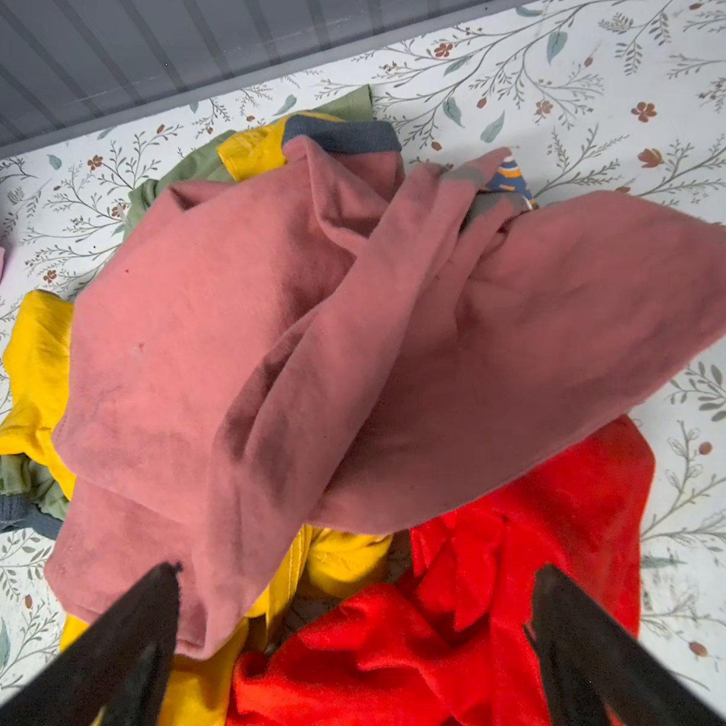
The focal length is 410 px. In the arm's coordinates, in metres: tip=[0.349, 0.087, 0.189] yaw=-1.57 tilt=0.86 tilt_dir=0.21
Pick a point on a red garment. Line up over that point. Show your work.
Red garment: pixel (419, 654)
Going straight down, the gripper lands at: (412, 548)
Gap right in the picture: about 0.003 m
Gap up in the picture: about -0.041 m
Picture right, in the arm's axes = (cos(yaw), sin(yaw)) = (cos(-1.57), sin(-1.57)) = (0.001, -1.000)
Picture up, in the arm's axes = (-sin(yaw), cos(yaw)) = (1.000, 0.001)
Move = gap right * picture right + gap up * picture up = 0.003 * (0.001, -1.000) + (-0.041) * (1.000, 0.001) = (-0.041, -0.003) m
Goal = tip + move = (0.349, 0.087) + (-0.041, -0.003) = (0.308, 0.084) m
Distance to move = sqrt((-0.041)^2 + (-0.003)^2) = 0.041 m
Already lined up (within 0.02 m)? 0.041 >= 0.02, so no
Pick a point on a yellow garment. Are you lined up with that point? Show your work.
Yellow garment: pixel (35, 359)
Going straight down, the gripper lands at: (412, 548)
Gap right in the picture: about -0.275 m
Gap up in the picture: about 0.121 m
Picture right, in the arm's axes = (cos(yaw), sin(yaw)) = (cos(-1.57), sin(-1.57)) = (0.001, -1.000)
Picture up, in the arm's axes = (-sin(yaw), cos(yaw)) = (1.000, 0.001)
Move = gap right * picture right + gap up * picture up = -0.275 * (0.001, -1.000) + 0.121 * (1.000, 0.001) = (0.121, 0.275) m
Goal = tip + move = (0.349, 0.087) + (0.121, 0.275) = (0.470, 0.362) m
Distance to move = sqrt(0.121^2 + 0.275^2) = 0.300 m
Lined up (within 0.02 m)? 0.300 >= 0.02, so no
